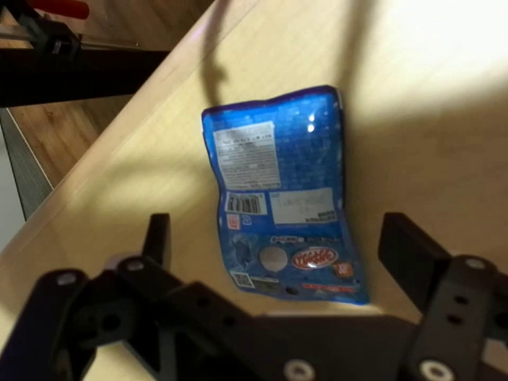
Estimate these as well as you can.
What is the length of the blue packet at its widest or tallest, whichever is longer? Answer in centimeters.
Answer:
Looks like 11.7 cm.
